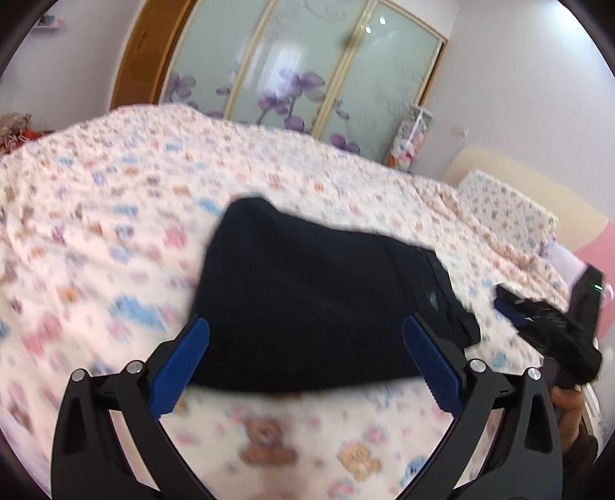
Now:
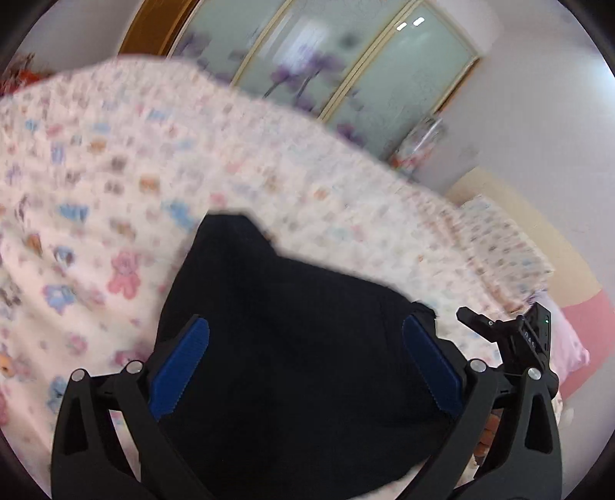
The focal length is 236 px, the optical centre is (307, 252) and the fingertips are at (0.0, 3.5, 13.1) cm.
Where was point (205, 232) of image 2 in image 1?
[232, 210]
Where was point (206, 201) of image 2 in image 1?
[227, 198]
